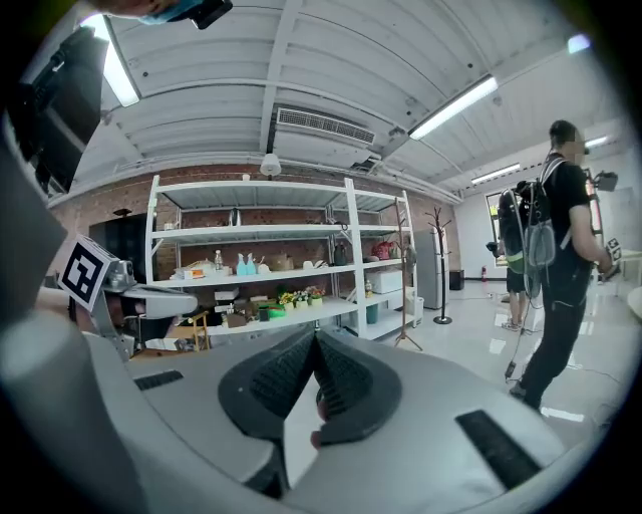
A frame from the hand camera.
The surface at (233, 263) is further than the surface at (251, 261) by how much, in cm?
42cm
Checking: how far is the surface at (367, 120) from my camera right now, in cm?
155cm
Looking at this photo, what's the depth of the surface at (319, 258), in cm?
211cm
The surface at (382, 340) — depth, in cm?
173cm
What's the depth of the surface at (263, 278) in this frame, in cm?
122cm
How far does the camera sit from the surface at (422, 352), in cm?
130cm
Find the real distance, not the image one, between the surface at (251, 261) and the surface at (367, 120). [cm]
224cm
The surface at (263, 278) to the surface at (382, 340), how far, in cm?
165cm
